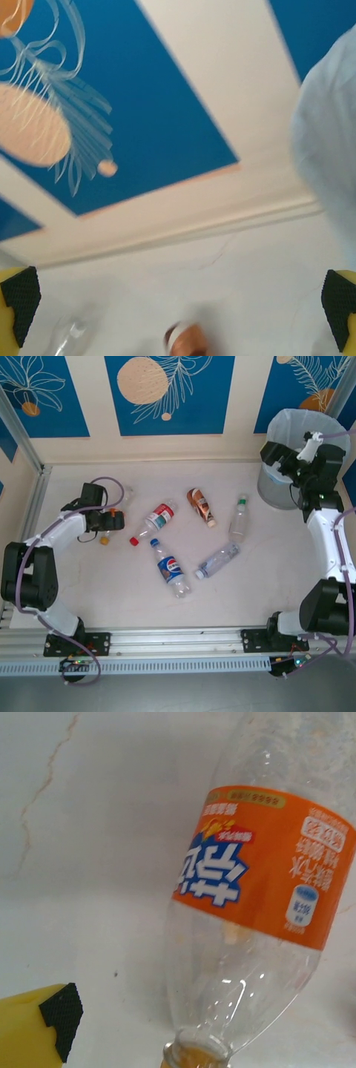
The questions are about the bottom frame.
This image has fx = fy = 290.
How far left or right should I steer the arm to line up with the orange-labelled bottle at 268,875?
right 16 millimeters

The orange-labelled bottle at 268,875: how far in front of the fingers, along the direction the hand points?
about 22 millimeters

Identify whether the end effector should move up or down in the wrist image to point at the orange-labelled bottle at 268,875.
up

